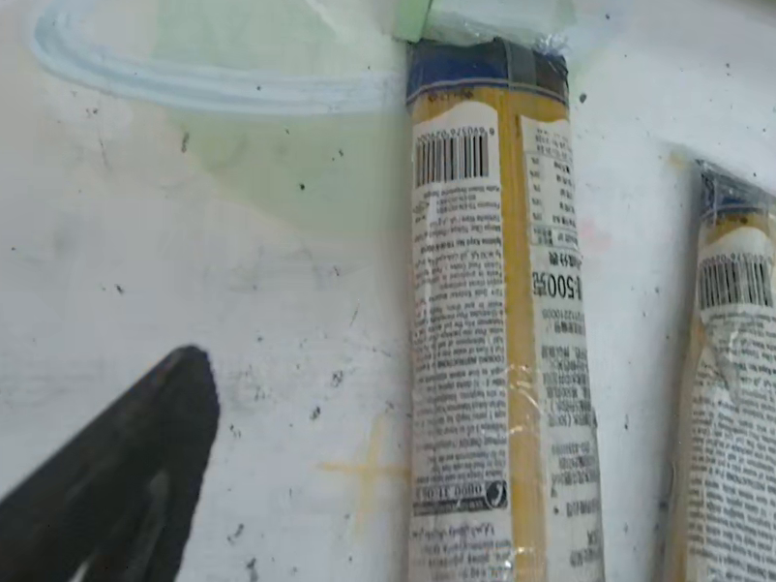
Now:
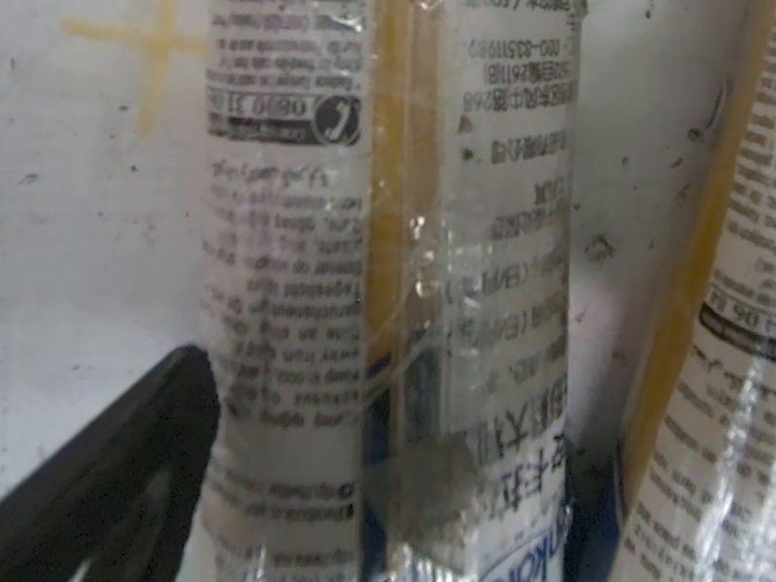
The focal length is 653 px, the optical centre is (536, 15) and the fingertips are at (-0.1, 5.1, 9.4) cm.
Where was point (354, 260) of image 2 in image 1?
[509, 579]
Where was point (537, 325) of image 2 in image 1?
out of view
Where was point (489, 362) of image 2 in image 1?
out of view
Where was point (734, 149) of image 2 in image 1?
[685, 502]
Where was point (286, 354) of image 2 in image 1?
out of view
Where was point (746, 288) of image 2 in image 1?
out of view
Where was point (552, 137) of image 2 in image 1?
[592, 502]
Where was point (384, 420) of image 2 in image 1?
out of view
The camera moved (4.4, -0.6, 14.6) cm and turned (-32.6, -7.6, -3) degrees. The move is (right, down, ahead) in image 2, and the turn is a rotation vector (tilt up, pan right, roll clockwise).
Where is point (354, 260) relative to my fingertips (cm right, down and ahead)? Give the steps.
Same point in image 1: (509, 579)
Lens distortion: small
Without the rotation = (509, 579) rotated by (32.6, 7.6, 3) degrees = (580, 110)
Disparity in x = 580 - 354 = 226 px
Pixels from centre = 580 - 536 = 44 px
Depth = (focal length * move right - pixels from centre * move ahead) / disparity = (653 * 4.4 - 44 * 14.6) / 226 = (2873.2 - 642.4) / 226 = 2230.8 / 226 = 9.9 cm
Right of the camera ≈ -2.7 cm
Down from the camera ≈ 3.5 cm
Offset = (right, down, depth) - fingertips = (-2.7, 3.5, 9.9) - (-0.1, 5.1, 9.4) = (-2.6, -1.6, 0.5) cm
Between the fingers? maybe
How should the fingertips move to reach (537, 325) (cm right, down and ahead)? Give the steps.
Same point in image 1: out of view, so can't triangulate
Depth ≈ 11.2 cm
Right of the camera ≈ 0.0 cm
Down from the camera ≈ 5.0 cm
Offset = (right, down, depth) - fingertips = (0.0, 5.0, 11.2) - (-0.1, 5.1, 9.4) = (0.1, -0.1, 1.8) cm
Between the fingers? no
